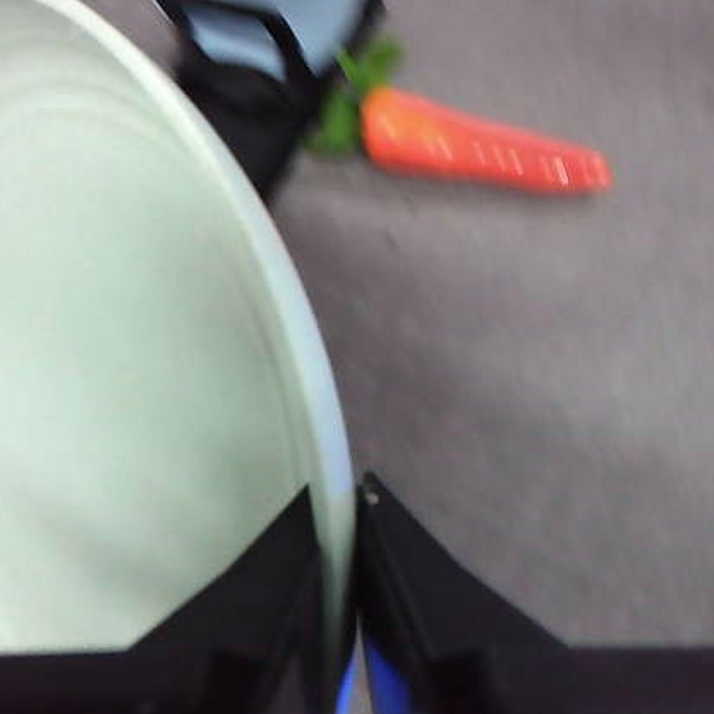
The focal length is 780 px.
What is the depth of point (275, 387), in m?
0.143
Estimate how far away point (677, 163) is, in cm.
40.1
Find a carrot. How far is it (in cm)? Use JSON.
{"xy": [417, 136], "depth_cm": 42.5}
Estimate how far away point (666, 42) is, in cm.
42.3
